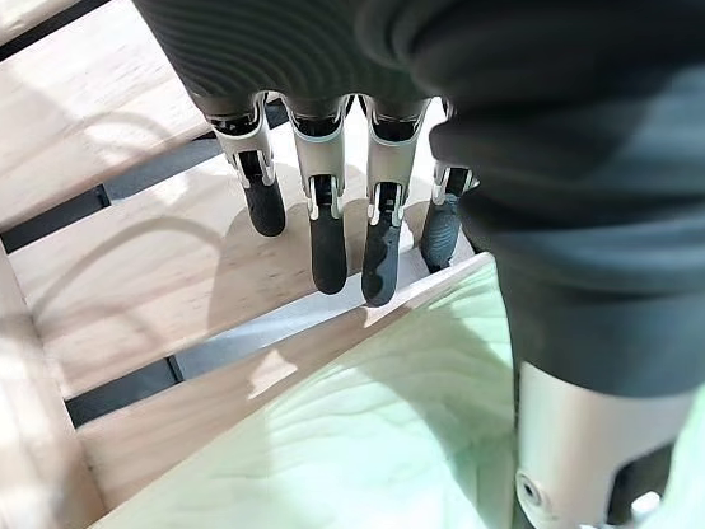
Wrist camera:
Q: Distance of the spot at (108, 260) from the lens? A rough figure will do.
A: 0.19 meters
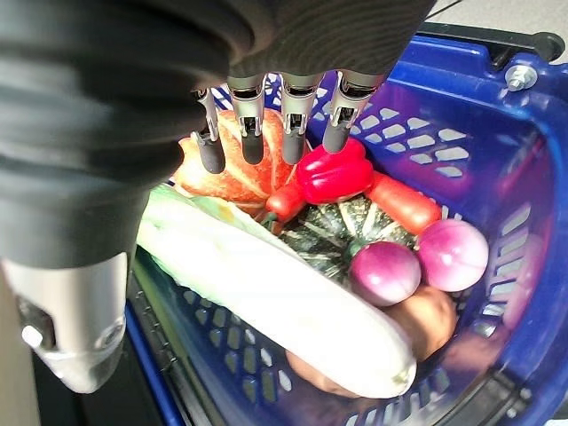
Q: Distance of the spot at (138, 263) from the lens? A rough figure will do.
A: 0.29 meters
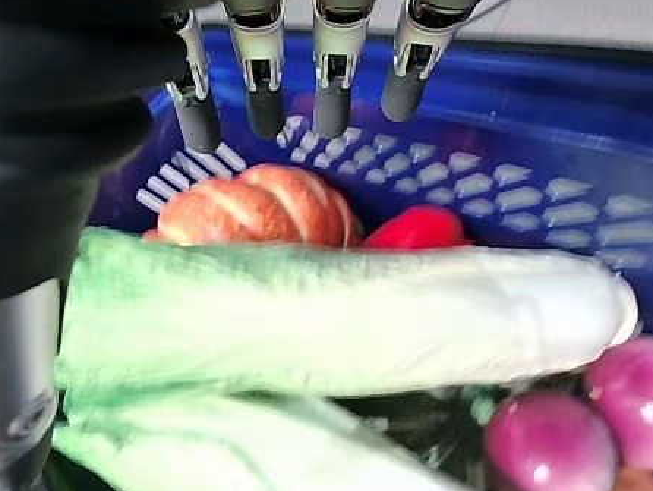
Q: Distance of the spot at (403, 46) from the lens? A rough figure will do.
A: 0.14 meters
